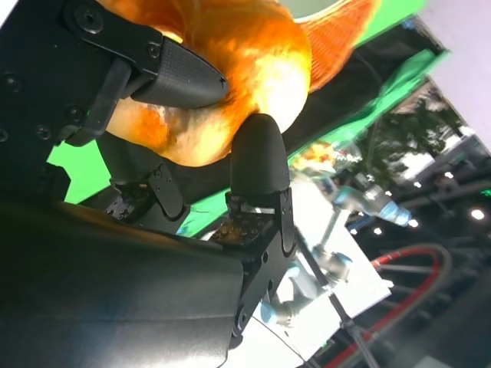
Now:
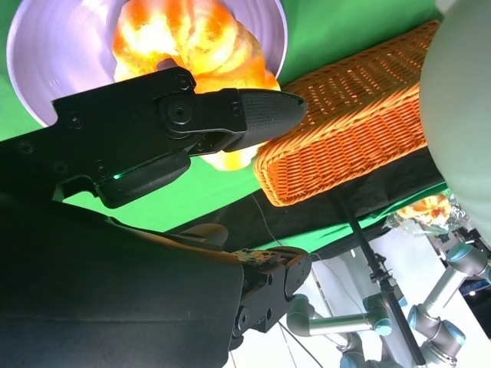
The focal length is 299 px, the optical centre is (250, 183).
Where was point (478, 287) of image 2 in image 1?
[359, 224]
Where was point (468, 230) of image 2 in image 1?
[347, 172]
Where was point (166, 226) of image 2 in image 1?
hidden
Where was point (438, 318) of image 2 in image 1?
[332, 252]
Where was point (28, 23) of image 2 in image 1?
out of view
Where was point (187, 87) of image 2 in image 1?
moved
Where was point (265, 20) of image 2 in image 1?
out of view
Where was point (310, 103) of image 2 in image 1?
hidden
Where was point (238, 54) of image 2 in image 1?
out of view
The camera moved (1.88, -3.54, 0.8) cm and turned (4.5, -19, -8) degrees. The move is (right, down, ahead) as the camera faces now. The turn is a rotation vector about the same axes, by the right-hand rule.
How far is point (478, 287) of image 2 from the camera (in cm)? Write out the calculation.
Match in image 1: (359, 224)
Lens distortion: small
Corrected for the turn = (359, 224) rotated by (-4.5, 19, 8) degrees = (485, 286)
Shift in x = 485 − 478 = 7 px, too small to triangulate
Depth by eye ≈ 443.5 cm
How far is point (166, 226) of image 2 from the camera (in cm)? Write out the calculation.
Match in image 1: hidden, so can't triangulate
Depth by eye ≈ 56.6 cm
